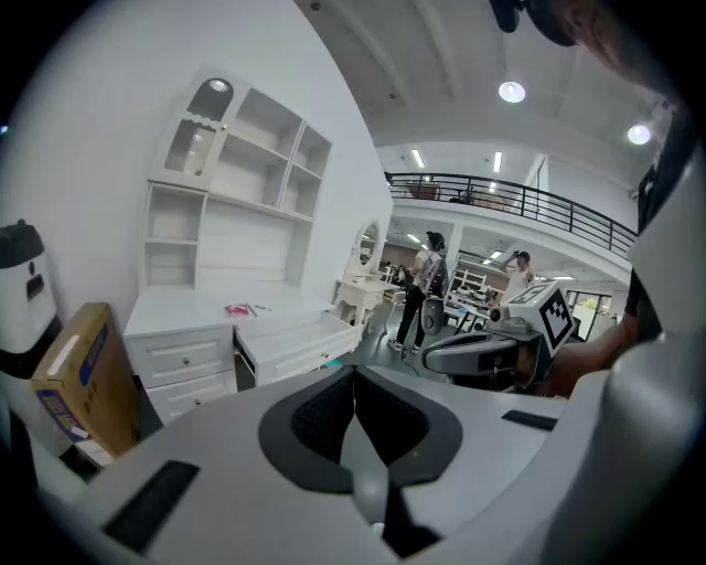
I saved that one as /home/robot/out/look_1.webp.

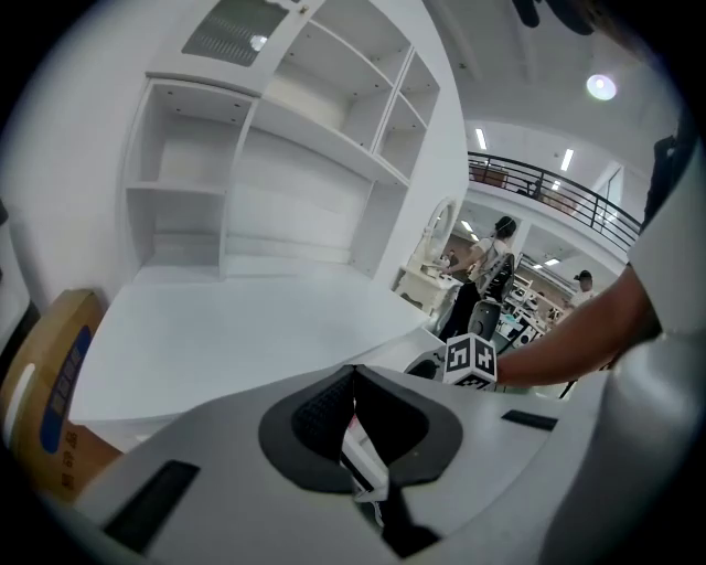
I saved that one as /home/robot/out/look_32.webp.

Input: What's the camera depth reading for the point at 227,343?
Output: 0.26 m.
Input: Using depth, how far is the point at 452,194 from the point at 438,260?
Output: 0.84 m.
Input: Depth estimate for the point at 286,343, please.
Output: 0.32 m.
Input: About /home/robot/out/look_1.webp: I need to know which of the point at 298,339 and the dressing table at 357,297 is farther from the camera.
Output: The dressing table at 357,297.
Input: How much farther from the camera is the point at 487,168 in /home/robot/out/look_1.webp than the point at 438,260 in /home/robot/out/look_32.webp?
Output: 1.20 m.
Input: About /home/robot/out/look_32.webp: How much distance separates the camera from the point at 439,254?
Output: 2.06 m.
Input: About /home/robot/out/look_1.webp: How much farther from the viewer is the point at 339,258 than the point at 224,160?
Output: 1.17 m.
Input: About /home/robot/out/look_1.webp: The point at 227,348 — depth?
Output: 0.57 m.
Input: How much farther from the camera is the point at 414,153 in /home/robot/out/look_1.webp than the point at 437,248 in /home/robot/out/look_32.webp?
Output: 2.18 m.
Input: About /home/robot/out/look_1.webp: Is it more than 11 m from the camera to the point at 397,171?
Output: No.
